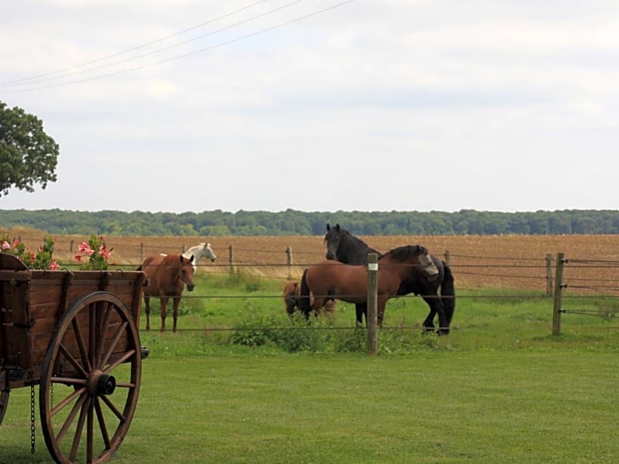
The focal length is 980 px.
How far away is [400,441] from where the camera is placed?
23.9 ft

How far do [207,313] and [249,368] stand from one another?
7595mm

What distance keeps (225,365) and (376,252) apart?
4.74 meters

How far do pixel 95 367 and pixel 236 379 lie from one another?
15.9 ft

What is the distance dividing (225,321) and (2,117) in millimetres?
38103

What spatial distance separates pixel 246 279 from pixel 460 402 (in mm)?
16906

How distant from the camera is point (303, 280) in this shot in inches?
643

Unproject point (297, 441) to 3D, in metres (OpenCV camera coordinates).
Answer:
(-0.09, 1.56, 7.26)

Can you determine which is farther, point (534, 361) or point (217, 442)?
point (534, 361)

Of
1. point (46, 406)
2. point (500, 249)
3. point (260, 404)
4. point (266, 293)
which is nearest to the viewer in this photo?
point (46, 406)

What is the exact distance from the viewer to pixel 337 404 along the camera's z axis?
916 cm

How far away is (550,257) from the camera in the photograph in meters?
21.5

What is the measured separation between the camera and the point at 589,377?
11122 millimetres

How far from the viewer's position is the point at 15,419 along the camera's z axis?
8.22 m

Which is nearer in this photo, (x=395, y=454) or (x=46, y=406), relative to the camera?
(x=46, y=406)

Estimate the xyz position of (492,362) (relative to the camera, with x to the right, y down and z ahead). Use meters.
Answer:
(2.37, 1.68, 12.64)

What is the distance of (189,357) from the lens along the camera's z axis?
13.2 metres

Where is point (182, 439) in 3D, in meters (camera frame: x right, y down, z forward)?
(-0.95, 1.56, 7.30)

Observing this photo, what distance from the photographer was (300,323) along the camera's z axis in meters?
14.5

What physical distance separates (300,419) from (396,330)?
6.47 m

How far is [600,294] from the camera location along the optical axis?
85.8 feet

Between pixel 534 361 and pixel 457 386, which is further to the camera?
pixel 534 361

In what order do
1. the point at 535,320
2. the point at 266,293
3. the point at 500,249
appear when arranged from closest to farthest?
1. the point at 535,320
2. the point at 266,293
3. the point at 500,249
